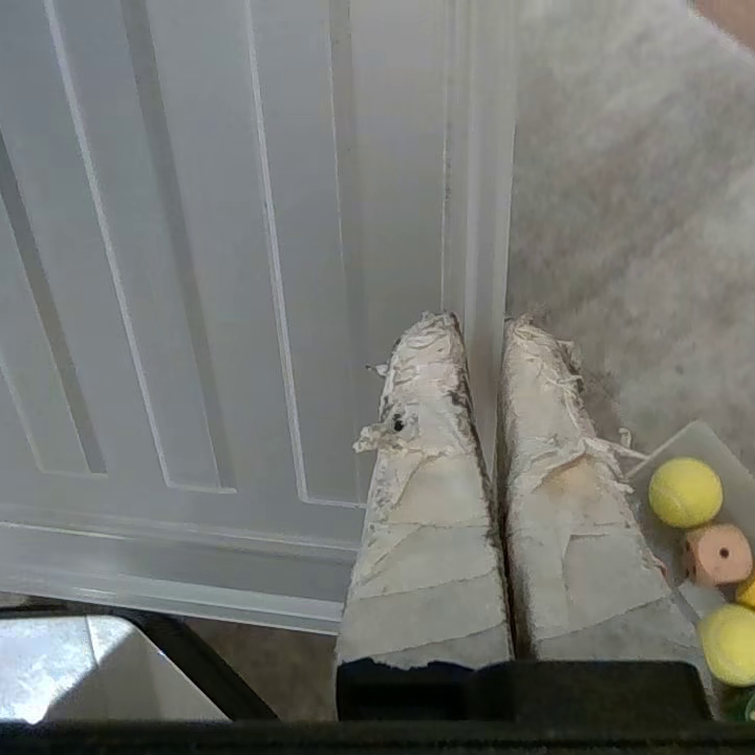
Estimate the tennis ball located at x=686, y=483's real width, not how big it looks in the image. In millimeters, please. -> About 63 mm.
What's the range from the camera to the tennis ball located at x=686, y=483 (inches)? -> About 24.0 in.
